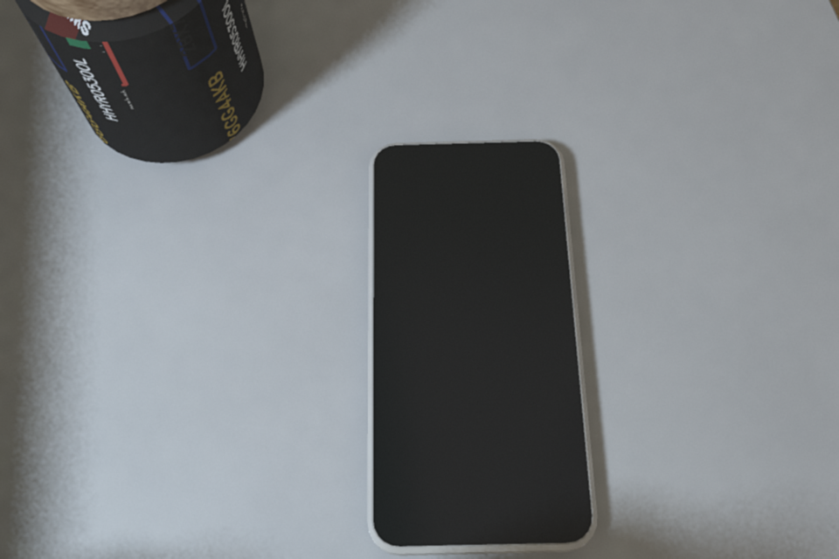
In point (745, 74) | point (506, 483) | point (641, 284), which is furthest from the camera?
point (745, 74)

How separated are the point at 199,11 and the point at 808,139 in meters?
0.24

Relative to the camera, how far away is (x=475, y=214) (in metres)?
0.36

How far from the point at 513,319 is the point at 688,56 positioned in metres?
0.15

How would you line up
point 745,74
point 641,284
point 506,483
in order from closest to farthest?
point 506,483
point 641,284
point 745,74

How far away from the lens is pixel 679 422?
1.109ft

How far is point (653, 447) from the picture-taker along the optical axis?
1.098 ft

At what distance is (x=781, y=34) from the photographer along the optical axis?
40.6cm

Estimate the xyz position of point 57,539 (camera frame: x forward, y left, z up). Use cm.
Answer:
(32.6, 12.3, -8.9)

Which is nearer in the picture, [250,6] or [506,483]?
[506,483]

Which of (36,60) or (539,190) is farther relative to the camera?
(36,60)

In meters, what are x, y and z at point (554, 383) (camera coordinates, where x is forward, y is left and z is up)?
(0.336, -0.047, -0.037)

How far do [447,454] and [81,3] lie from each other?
0.19 m

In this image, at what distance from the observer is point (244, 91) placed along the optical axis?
0.37 metres

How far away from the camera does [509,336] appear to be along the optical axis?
0.34 meters

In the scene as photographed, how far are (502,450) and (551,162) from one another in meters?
0.12

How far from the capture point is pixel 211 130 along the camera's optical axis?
14.59 inches

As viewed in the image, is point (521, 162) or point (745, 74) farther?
point (745, 74)

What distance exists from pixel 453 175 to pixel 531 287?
0.06 meters

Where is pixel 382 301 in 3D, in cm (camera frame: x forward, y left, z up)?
(35.1, 1.4, -0.8)

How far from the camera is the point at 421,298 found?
0.35 metres

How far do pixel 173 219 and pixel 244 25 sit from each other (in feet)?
0.26

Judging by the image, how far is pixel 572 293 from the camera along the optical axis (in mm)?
350
